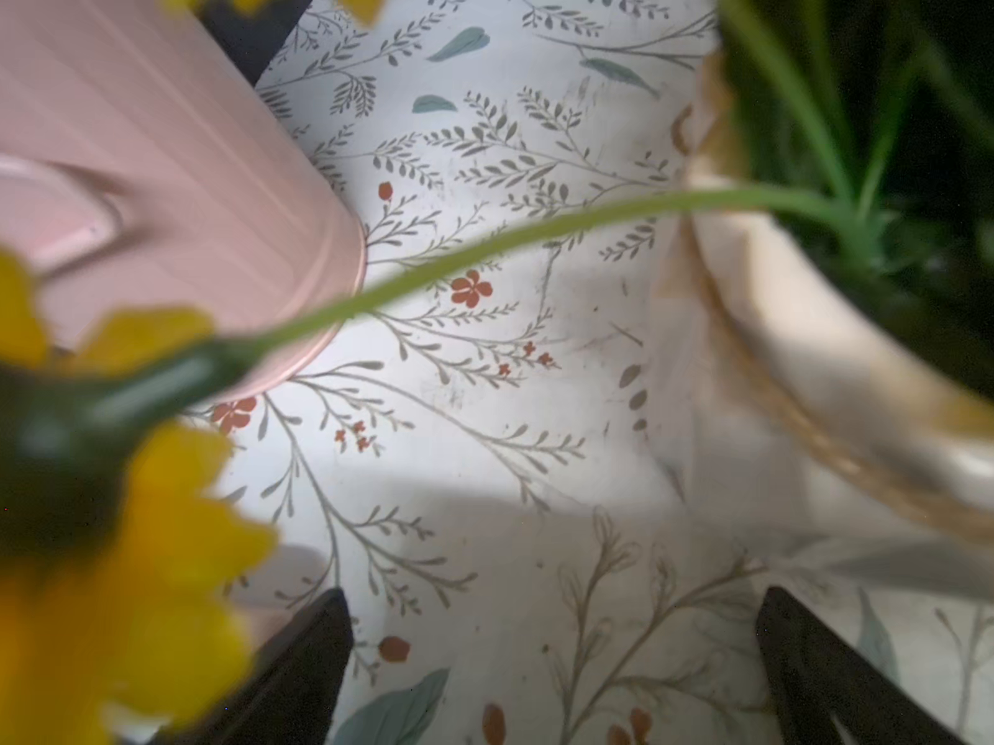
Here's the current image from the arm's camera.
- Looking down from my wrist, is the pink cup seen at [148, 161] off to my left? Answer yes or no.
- Yes.
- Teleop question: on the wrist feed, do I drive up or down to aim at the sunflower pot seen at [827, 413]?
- Up.
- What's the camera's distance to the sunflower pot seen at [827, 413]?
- 4.5 cm.
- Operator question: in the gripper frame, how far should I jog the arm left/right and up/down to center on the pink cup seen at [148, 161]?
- Left by 8.6 cm, then up by 8.5 cm.
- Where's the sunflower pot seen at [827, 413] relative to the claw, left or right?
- Right.
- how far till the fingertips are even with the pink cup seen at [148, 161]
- 3.7 cm.
